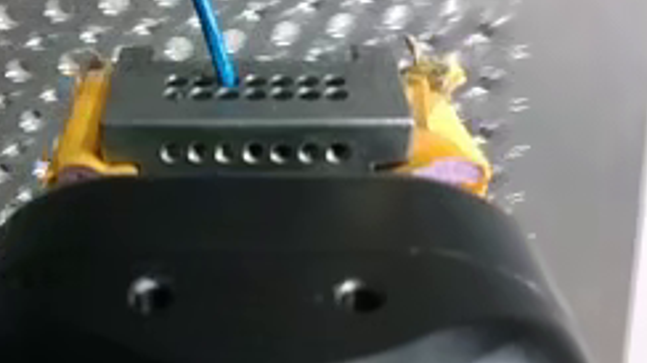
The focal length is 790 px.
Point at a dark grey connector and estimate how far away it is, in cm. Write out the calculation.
Pixel: (250, 139)
Edge pixels: (104, 110), (409, 114)
Span in pixels = sqrt((409 - 104)**2 + (114 - 110)**2) = 305 px
True span ~ 4.7 cm
Distance = focal length * true span / span in pixels = 790 * 4.7 / 305 = 12.2 cm
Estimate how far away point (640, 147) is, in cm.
30.8
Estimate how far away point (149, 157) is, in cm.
12.4
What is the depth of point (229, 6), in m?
0.29
